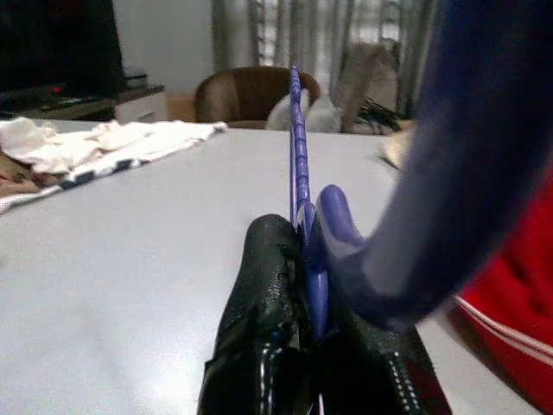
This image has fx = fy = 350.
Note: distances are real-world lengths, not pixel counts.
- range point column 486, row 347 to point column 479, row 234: 0.223 meters
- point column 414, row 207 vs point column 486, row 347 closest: Point column 414, row 207
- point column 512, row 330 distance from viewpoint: 0.213 meters
